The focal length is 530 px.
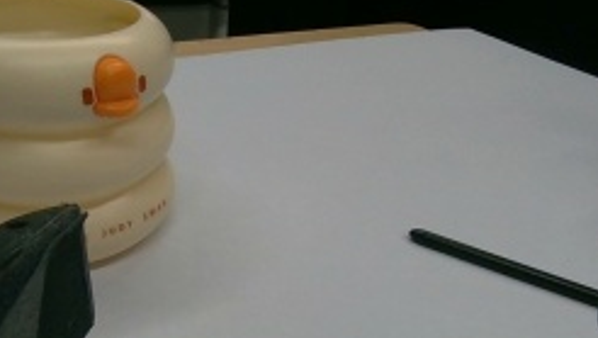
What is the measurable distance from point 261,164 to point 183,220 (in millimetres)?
77

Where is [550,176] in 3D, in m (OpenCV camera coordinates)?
(0.177, 0.006, 0.372)

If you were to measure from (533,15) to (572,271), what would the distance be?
3.457 ft

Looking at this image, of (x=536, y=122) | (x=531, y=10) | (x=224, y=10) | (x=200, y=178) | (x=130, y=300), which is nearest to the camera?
(x=130, y=300)

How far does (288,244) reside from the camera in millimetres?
262

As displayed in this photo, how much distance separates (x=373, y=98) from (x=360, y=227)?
0.199 m

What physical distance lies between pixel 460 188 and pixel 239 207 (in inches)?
5.73

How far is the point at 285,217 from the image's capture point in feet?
0.925

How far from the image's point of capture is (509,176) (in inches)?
14.31

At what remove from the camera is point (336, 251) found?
0.262 meters

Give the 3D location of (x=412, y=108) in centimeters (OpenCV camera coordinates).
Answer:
(9.5, -5.0, 44.8)

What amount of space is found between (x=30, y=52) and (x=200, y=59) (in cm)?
31.0

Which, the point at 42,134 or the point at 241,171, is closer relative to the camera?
the point at 42,134

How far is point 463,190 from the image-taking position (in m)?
0.336

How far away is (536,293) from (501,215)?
0.230 feet

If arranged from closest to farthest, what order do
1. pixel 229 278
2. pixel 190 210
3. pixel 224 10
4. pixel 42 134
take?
pixel 42 134 < pixel 229 278 < pixel 190 210 < pixel 224 10

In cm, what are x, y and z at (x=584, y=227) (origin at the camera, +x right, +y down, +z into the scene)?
(17.2, 3.6, 31.7)

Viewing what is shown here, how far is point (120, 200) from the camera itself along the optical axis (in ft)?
0.729

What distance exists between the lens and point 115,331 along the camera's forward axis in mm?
198

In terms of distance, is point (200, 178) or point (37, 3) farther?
point (200, 178)

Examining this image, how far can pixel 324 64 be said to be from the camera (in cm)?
52.0

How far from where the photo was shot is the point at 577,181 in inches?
14.59

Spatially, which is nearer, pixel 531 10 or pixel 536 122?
pixel 536 122
